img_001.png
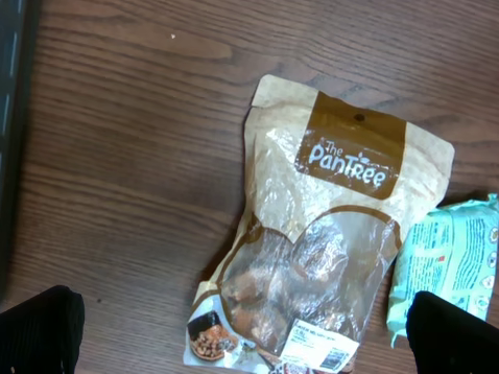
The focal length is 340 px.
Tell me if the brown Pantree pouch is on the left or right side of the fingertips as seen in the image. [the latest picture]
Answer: right
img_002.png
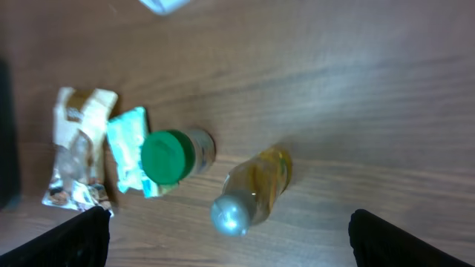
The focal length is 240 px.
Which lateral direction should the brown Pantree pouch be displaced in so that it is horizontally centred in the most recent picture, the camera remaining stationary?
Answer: right
